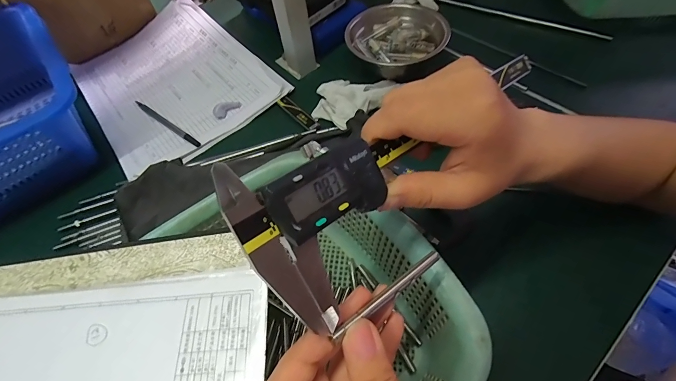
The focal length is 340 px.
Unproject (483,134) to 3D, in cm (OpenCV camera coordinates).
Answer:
(7.0, -2.7, 16.6)

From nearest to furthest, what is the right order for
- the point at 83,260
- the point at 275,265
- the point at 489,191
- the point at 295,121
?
the point at 275,265 < the point at 489,191 < the point at 83,260 < the point at 295,121

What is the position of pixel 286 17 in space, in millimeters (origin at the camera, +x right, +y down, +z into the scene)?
(-61, -207, 412)

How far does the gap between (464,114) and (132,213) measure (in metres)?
0.341

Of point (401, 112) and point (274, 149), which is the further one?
point (274, 149)

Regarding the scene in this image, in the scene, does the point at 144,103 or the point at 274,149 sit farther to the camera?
the point at 144,103

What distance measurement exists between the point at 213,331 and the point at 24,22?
1.509 ft

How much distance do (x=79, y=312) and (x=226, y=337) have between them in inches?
3.97

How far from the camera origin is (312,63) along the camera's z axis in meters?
0.472

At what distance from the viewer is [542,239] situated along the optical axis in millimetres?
357

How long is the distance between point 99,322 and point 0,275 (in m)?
0.098

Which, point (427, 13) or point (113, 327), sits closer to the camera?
point (113, 327)

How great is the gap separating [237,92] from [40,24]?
23.8cm

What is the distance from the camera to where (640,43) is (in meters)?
0.471

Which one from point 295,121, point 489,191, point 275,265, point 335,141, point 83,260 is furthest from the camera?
point 295,121

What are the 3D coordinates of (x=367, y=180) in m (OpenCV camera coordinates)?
(0.014, -0.005, 0.165)

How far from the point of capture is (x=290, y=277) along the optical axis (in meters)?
0.146

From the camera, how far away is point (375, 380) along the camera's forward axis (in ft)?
0.480

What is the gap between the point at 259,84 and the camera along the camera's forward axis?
0.460 meters

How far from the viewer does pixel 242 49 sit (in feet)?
1.626

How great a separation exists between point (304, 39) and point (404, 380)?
0.393m

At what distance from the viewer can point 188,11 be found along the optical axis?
538 mm

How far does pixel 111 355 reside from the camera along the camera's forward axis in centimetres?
20.7
